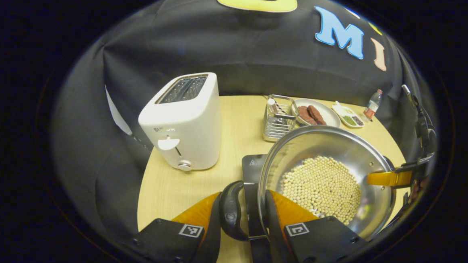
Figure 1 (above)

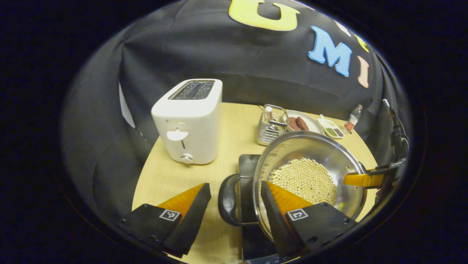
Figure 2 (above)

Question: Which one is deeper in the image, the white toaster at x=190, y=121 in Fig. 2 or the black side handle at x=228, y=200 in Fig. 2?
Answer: The white toaster is the more distant one.

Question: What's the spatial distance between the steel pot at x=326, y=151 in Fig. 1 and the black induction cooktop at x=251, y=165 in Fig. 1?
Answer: Roughly 17.0 cm in a straight line.

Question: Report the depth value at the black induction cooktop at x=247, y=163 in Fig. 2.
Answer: The black induction cooktop at x=247, y=163 in Fig. 2 sits about 25.5 cm away.

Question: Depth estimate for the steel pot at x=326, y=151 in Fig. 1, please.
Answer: Close to 22.2 cm.

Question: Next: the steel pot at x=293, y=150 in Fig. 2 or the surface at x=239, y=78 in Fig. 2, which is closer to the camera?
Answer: It looks like the steel pot at x=293, y=150 in Fig. 2 is nearer.

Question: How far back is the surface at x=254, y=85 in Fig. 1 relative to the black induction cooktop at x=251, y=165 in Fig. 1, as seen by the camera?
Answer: Roughly 26.7 cm.

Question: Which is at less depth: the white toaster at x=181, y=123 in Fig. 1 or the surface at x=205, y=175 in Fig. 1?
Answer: The white toaster at x=181, y=123 in Fig. 1, by the look of it.

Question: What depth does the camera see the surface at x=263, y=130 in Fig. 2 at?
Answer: The camera is 37.6 cm from the surface at x=263, y=130 in Fig. 2.

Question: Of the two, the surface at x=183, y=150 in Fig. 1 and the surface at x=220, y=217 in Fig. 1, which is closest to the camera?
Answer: The surface at x=220, y=217 in Fig. 1 is nearer.

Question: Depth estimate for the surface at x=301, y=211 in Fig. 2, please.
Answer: About 6.2 cm.

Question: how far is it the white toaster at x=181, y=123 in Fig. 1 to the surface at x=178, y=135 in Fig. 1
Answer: Estimated: 2.8 cm.

